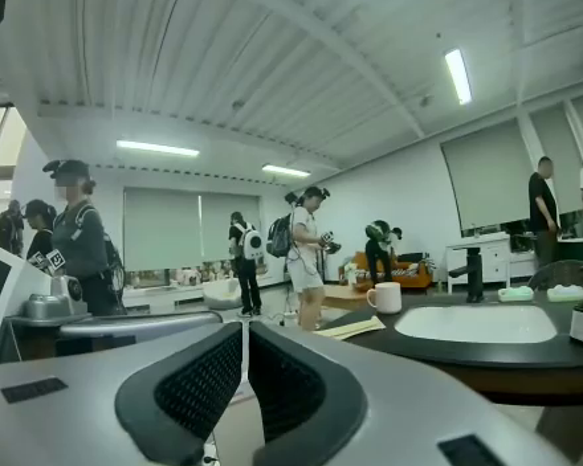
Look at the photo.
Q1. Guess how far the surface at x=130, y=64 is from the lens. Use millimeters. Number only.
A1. 1145

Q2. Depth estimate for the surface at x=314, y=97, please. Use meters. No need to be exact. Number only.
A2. 2.37

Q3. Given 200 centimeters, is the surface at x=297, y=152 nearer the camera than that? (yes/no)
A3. no

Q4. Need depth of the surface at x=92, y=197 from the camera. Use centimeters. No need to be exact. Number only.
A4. 262

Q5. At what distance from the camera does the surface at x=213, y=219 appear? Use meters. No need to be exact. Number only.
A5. 4.55

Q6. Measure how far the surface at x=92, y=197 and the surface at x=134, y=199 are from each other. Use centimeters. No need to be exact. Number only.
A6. 88

